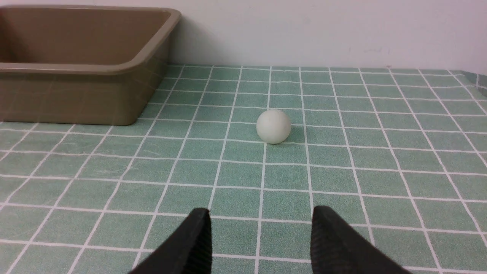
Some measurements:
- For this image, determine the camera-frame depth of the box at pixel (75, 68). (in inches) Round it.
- 14 inches
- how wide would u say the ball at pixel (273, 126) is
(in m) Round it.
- 0.04 meters
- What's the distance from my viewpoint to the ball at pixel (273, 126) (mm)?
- 389 millimeters
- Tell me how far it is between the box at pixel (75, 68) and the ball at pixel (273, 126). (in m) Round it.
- 0.22 meters
